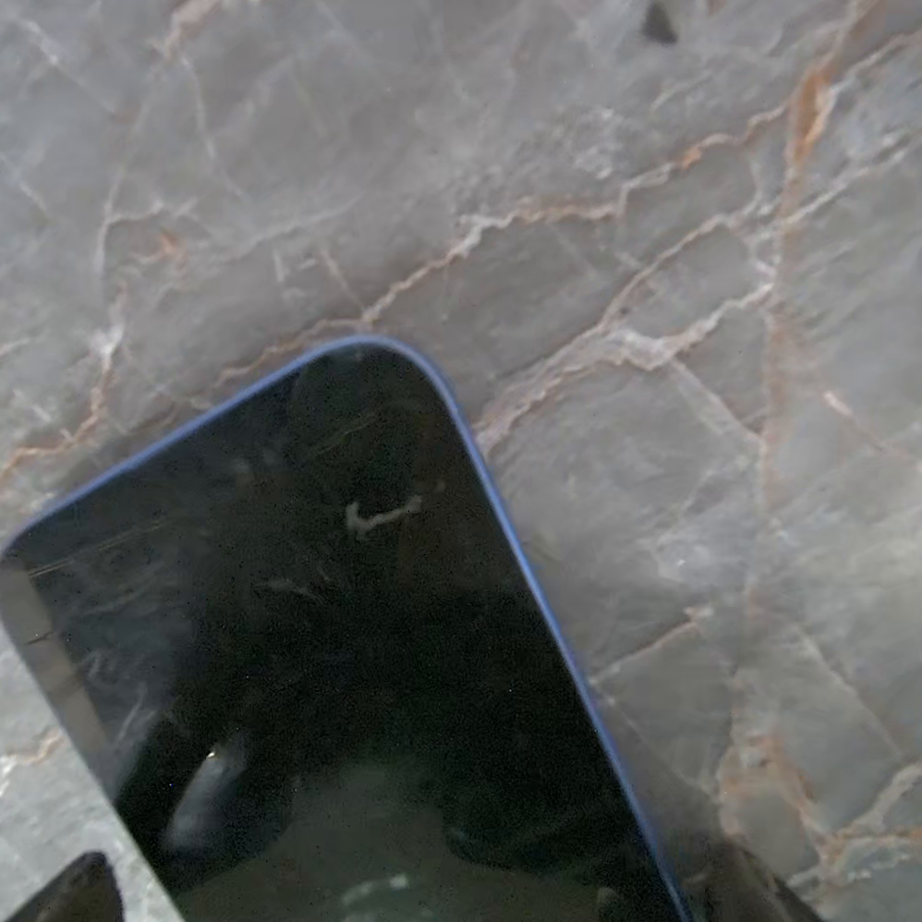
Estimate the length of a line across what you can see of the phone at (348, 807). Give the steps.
Real span ≈ 7.3 cm
Edges: (169, 894), (586, 694)
Apparent span = √((586 − 169)² + (894 − 694)²) = 462 px
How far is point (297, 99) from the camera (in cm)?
8.1
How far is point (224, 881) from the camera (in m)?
0.10
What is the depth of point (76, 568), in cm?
9.2
